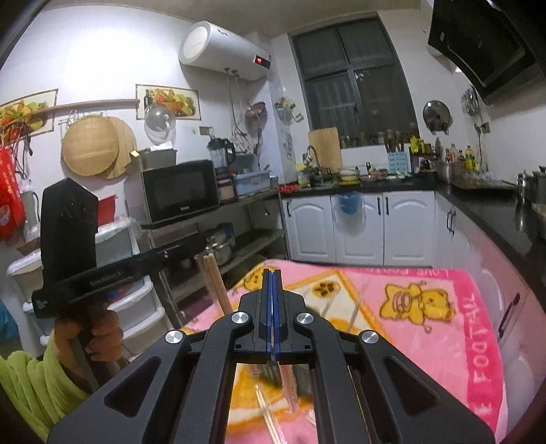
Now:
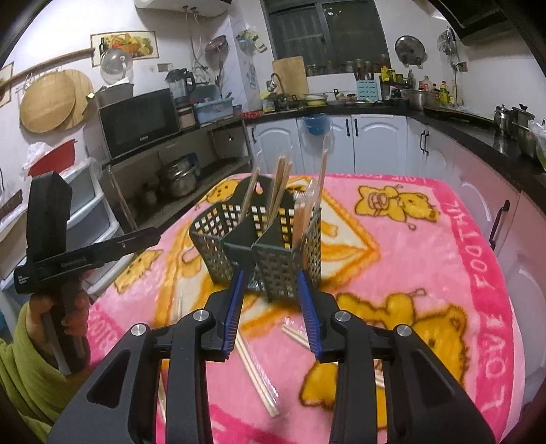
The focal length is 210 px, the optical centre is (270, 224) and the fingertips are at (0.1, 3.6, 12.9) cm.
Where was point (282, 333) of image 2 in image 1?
[306, 421]
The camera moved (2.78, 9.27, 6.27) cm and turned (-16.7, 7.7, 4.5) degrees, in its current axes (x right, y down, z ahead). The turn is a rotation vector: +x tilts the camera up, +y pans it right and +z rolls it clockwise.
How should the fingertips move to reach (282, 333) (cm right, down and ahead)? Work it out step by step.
Match in image 1: (306, 421)
Lens distortion: too large to triangulate
Depth by eye: about 24.6 cm
Right of the camera: about 1.5 cm
Down from the camera: about 14.2 cm
Offset = (right, down, depth) - fingertips = (1.5, 14.2, 24.6) - (0.1, 3.6, 12.9) = (1.4, 10.6, 11.7) cm
Between the fingers? no
